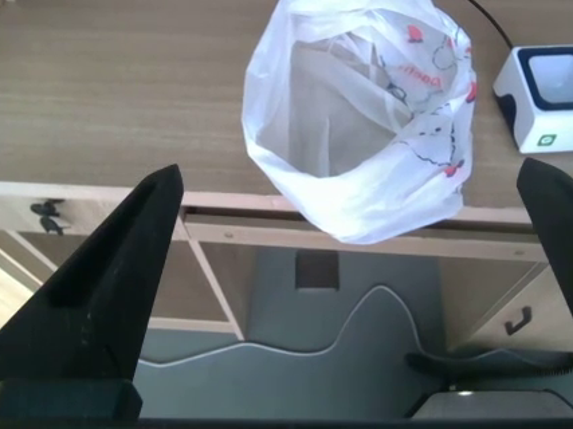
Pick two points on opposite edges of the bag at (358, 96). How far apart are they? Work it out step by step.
Physical size ~ 29.9 cm
Edges: (278, 5), (458, 209)
Size in the image = sqrt((458 - 278)**2 + (209 - 5)**2) = 272 px
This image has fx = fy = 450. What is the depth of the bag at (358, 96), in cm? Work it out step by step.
Distance from the camera = focal length * physical size / size in the image = 450 * 29.9 / 272 = 49.5 cm
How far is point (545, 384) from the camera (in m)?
1.04
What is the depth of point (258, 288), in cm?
114.6
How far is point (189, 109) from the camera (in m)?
0.54
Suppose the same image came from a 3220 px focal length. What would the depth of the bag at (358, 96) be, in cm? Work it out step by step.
Distance from the camera = focal length * physical size / size in the image = 3220 * 29.9 / 272 = 354.0 cm
